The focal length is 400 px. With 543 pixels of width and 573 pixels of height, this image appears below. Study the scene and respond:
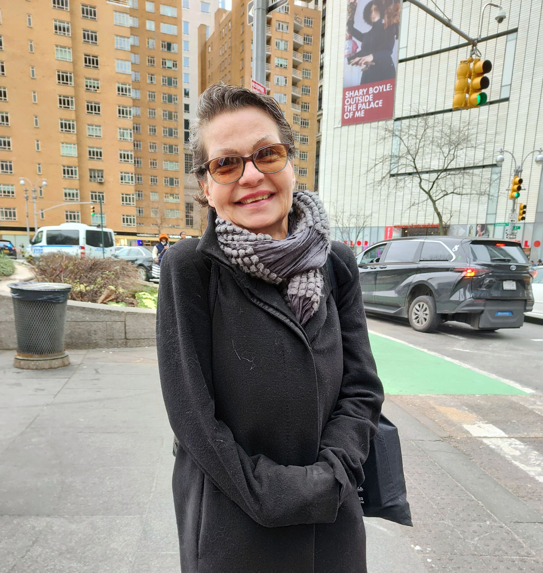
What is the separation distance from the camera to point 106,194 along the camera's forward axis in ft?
189

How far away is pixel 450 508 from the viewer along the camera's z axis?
2666 mm

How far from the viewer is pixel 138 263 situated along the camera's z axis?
55.4 feet

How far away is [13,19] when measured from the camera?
5103cm

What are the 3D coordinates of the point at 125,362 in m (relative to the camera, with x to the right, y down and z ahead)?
(-2.01, 1.05, 5.51)

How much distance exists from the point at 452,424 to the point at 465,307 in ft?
14.3

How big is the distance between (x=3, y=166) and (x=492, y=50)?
57.5 metres

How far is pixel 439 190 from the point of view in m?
36.3

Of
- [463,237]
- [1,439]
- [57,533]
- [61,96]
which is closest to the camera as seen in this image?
[57,533]

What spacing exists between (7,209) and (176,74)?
1469 inches

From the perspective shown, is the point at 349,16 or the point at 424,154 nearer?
the point at 424,154

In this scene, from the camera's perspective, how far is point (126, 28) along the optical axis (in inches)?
2226

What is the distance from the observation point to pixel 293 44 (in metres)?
62.8

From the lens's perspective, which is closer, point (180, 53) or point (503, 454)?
point (503, 454)

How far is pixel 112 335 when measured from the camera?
6.18 metres

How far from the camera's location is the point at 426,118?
29.4 metres

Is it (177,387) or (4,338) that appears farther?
(4,338)

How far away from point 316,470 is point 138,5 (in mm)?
85872

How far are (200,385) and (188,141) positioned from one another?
0.85m

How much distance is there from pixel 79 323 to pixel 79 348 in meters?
0.39

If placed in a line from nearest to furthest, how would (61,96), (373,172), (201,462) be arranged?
(201,462)
(373,172)
(61,96)

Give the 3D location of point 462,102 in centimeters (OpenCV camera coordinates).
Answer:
(420, -404, 881)

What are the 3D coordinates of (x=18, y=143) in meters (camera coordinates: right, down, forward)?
(-32.87, -18.66, 52.06)
